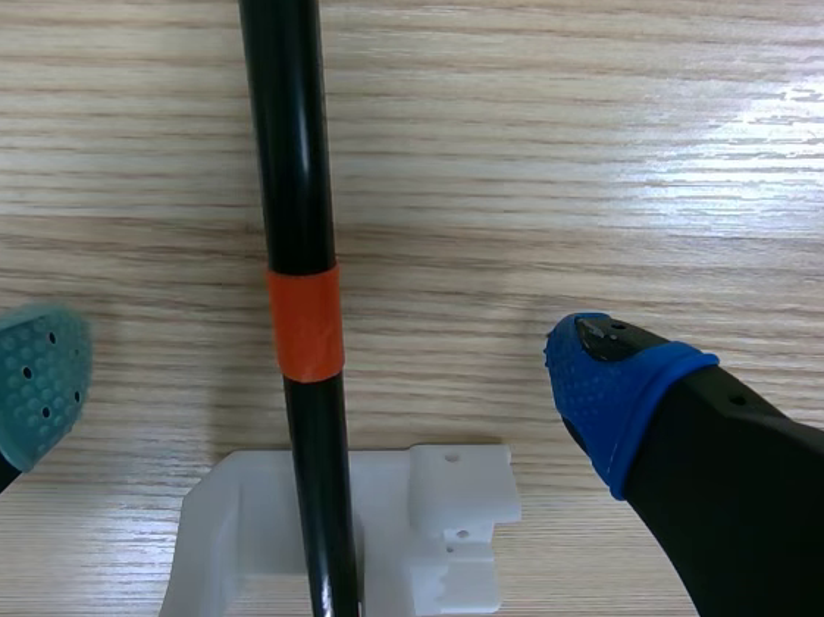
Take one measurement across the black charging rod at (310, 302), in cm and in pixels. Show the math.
Actual size ~ 1.3 cm
Opposite edges: (271, 307), (340, 299)
Size in the image = sqrt((340 - 271)**2 + (307 - 299)**2) = 69 px
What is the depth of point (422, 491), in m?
0.149
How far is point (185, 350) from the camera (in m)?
0.143
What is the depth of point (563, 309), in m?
0.140
